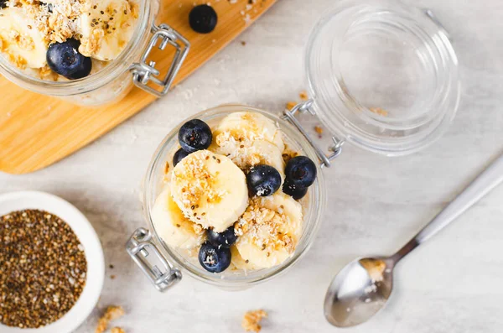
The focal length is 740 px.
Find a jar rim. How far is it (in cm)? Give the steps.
Location: (255, 273)
Opposite edges: (151, 161), (313, 238)
Size in pixels = sqrt((313 - 151)^2 + (238 - 161)^2) = 179 px
Actual size ≈ 7.7 cm
Depth = focal length * actual size / size in pixels = 740 * 7.7 / 179 = 31.8 cm
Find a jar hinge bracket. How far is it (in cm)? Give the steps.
Location: (149, 68)
Opposite edges: (146, 91), (175, 30)
Size in pixels = sqrt((175 - 146)^2 + (91 - 30)^2) = 68 px
Actual size ≈ 3.0 cm
Depth = focal length * actual size / size in pixels = 740 * 3.0 / 68 = 32.6 cm
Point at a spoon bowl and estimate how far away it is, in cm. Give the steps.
Location: (359, 291)
Opposite edges: (329, 322), (390, 258)
Size in pixels = sqrt((390 - 329)^2 + (322 - 258)^2) = 88 px
Actual size ≈ 4.5 cm
Depth = focal length * actual size / size in pixels = 740 * 4.5 / 88 = 37.8 cm
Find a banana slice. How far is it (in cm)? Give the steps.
Location: (210, 189)
Opposite edges: (182, 159), (236, 220)
Size in pixels = sqrt((236 - 182)^2 + (220 - 159)^2) = 81 px
Actual size ≈ 3.1 cm
Depth = focal length * actual size / size in pixels = 740 * 3.1 / 81 = 28.3 cm
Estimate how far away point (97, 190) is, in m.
0.371
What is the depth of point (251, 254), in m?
0.292
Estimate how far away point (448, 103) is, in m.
0.371
